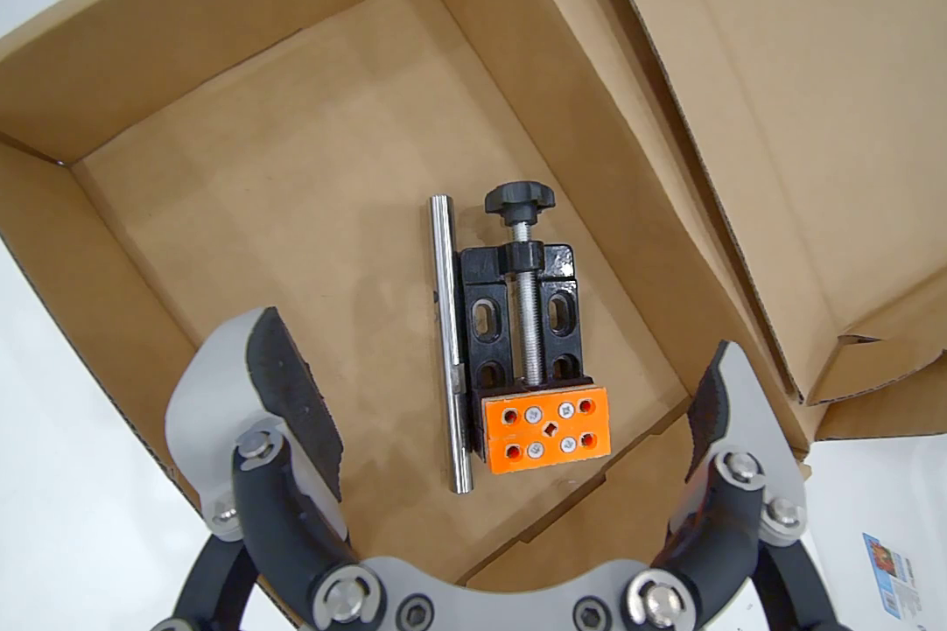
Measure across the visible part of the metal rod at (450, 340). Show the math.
True size ≈ 15.0 cm
Opposite edges: (439, 194), (463, 493)
Size in the image = √((463 - 439)² + (493 - 194)²) = 300 px
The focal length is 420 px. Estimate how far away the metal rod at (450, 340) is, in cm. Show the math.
Depth = focal length × true size / size in the image = 420 × 15.0 / 300 = 21.0 cm
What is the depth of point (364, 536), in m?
0.215
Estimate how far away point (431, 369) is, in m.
0.221
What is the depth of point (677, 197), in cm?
17.7
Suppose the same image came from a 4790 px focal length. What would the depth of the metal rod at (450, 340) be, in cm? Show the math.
Depth = focal length × true size / size in the image = 4790 × 15.0 / 300 = 239.5 cm
